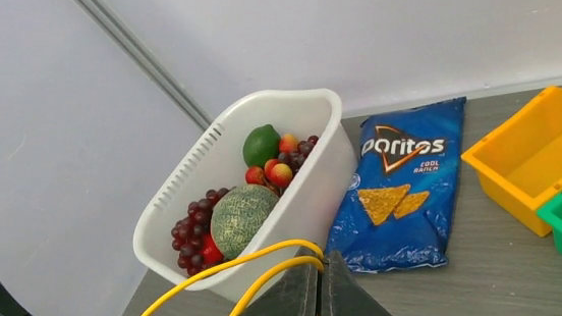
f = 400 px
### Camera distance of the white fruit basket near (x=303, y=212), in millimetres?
528

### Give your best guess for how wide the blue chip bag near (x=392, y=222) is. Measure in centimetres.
14.9

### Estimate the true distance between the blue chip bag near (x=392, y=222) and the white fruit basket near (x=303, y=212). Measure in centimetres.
12.1

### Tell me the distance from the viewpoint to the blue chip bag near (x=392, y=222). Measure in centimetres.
54.1

